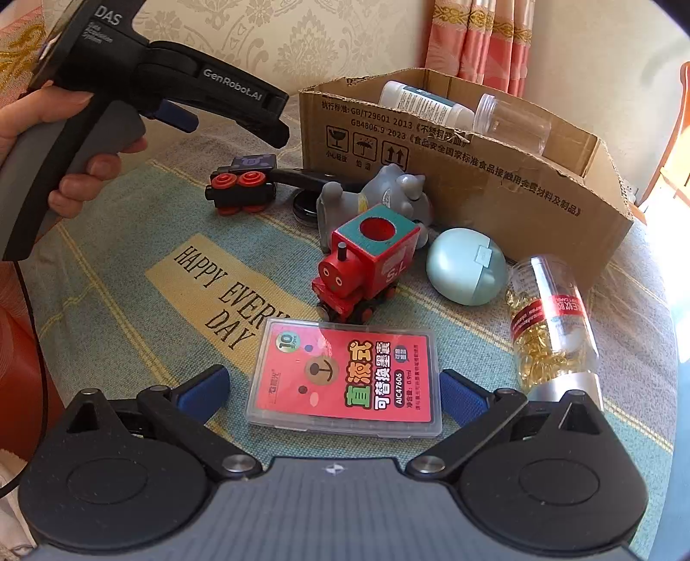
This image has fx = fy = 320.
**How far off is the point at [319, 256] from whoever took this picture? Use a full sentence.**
The point at [319, 256] sits 20.5 cm from the camera.

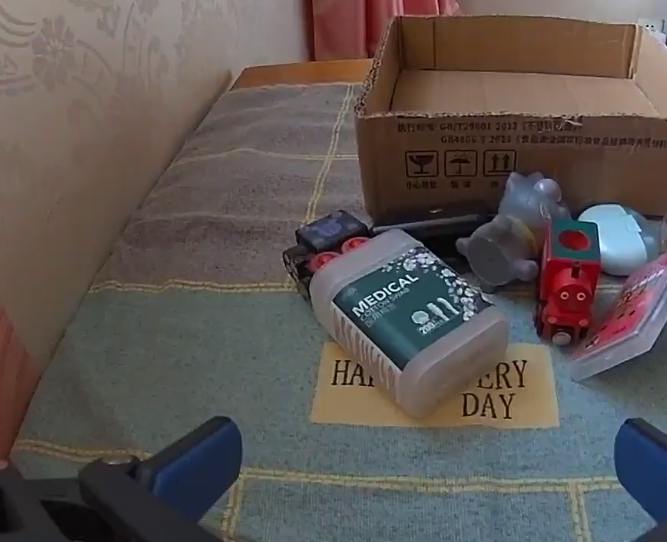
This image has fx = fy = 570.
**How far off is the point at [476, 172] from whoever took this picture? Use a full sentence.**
The point at [476, 172] sits 34.7 cm from the camera.

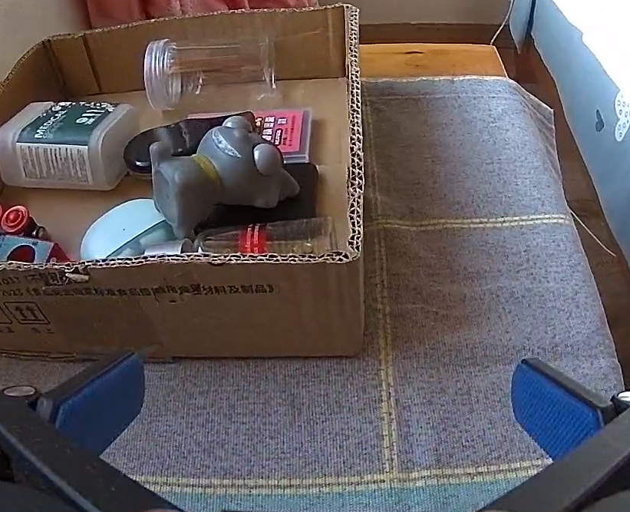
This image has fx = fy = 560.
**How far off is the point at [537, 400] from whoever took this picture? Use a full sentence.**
The point at [537, 400] sits 11.8 cm from the camera.

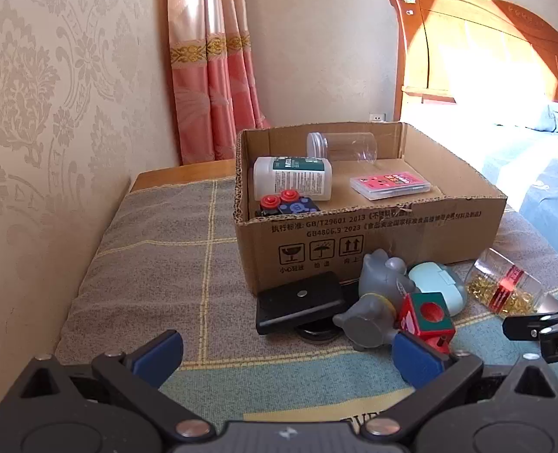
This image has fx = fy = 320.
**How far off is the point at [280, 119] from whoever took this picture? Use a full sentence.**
The point at [280, 119] sits 145.8 cm from the camera.

